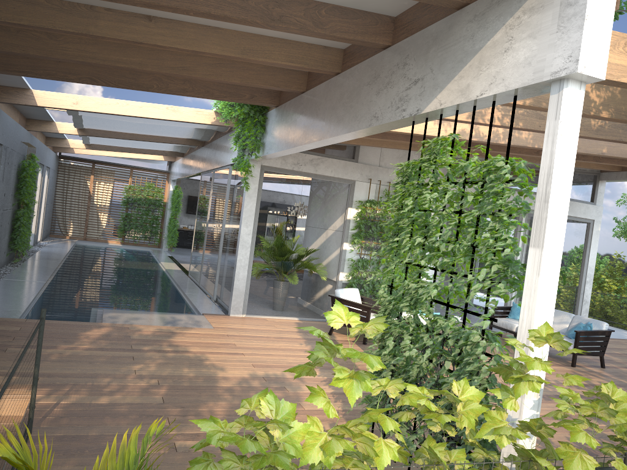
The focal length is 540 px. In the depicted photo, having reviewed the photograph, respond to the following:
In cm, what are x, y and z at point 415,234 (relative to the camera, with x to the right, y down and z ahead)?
(79, -1, 422)

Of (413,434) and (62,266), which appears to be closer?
(413,434)

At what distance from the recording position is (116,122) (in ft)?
39.9

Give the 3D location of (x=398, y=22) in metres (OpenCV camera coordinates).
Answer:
(0.74, -1.85, 4.75)

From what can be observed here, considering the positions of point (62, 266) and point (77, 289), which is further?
point (62, 266)

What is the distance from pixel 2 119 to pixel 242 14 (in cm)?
737

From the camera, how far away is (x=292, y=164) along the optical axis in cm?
955

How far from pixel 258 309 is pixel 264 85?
14.0 ft

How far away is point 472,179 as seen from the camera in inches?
137

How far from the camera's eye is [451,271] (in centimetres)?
375

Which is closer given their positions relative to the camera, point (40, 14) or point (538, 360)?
point (538, 360)

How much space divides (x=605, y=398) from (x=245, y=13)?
366 cm

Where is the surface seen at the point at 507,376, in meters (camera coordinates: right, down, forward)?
(0.89, 0.65, 2.49)

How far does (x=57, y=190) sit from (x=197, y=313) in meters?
14.1

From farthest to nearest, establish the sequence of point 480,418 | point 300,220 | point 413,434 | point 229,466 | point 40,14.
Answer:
point 300,220 > point 40,14 > point 413,434 > point 480,418 > point 229,466

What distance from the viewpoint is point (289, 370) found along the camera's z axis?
1.96m

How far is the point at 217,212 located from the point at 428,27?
793 centimetres

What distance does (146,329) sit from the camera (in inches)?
298

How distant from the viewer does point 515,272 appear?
3163mm

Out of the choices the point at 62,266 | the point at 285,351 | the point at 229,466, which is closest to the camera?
the point at 229,466

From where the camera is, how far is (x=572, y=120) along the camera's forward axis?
9.56 feet

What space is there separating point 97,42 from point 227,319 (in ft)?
15.5

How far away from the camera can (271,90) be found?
7967 mm
